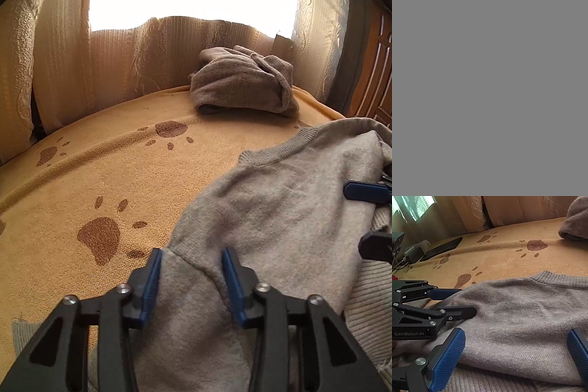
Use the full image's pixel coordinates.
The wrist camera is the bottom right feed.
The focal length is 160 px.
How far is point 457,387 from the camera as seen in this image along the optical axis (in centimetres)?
12.7

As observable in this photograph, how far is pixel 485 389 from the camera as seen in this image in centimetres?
11.8

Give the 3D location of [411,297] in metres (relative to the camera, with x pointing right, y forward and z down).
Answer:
(-0.116, 0.206, 0.007)

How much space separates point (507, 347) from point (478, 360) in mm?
29

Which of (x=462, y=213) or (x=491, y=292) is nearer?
(x=491, y=292)

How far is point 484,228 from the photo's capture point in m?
0.459

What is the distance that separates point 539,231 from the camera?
32.1cm

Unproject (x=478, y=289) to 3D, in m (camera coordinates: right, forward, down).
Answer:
(-0.017, 0.216, -0.006)

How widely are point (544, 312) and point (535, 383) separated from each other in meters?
0.079

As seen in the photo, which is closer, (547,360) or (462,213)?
(547,360)

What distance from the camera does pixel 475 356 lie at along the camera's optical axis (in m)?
0.131

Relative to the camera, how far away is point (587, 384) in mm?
64

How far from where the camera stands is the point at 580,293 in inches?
6.14

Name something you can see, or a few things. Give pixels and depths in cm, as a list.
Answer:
- dark phone [440, 250]: 49.3 cm
- sweater [564, 311]: 14.9 cm

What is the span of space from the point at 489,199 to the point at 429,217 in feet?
0.989

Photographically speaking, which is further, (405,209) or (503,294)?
(405,209)

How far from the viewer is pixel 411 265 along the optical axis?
54.0 cm

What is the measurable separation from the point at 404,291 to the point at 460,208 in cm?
30.3
